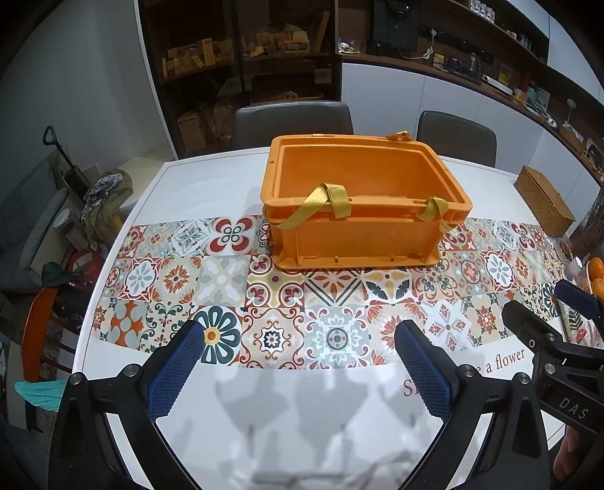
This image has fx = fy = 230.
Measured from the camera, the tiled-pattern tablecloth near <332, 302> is 344mm away.
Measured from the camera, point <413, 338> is 91mm away.
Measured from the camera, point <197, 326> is 103mm away.
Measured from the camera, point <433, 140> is 597mm away.
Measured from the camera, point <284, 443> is 225mm away.
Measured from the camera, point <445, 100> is 769mm away.
